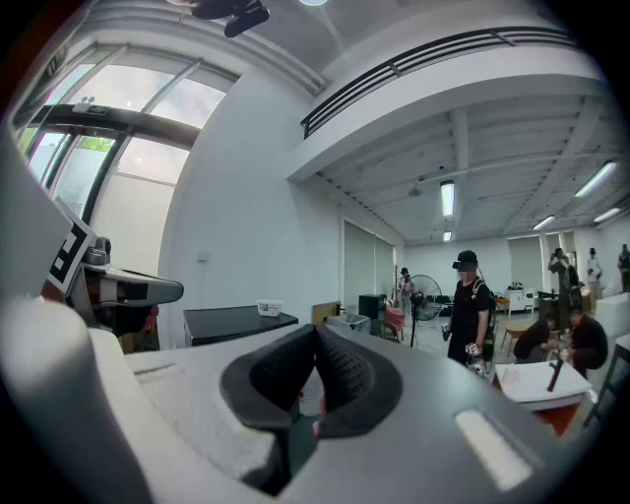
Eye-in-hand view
Need depth of the spot at pixel [350, 154] from the camera. [metres] Digits only. 1.67
From where the camera is, is the spot at pixel [216, 166] the more distant one compared to the spot at pixel [425, 248]? True or false? false
What's the distance from my viewpoint to the spot at pixel [388, 269]? [metres] Digits only. 4.35
Out of the spot at pixel [319, 306] and the spot at pixel [186, 255], which one is the farther away? spot at pixel [319, 306]
If I'm looking through this camera, how far away is the spot at pixel [359, 229]? [metres] Digits only. 3.22
What's the length of the vector from the spot at pixel [319, 306] to the spot at pixel [216, 166]? [metres] Digits only. 2.10
